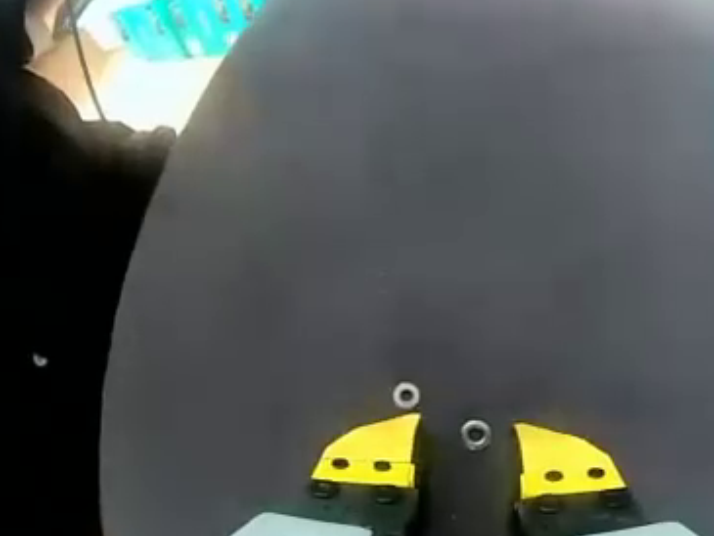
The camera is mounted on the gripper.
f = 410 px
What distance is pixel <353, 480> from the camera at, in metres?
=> 0.080m
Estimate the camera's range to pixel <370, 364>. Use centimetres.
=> 14.1cm
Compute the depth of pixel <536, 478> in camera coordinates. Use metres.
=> 0.079m
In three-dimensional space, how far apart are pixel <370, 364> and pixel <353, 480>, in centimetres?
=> 6.2cm
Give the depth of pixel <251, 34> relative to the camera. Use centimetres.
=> 21.1cm
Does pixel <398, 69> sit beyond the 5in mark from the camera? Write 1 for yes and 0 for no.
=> 1
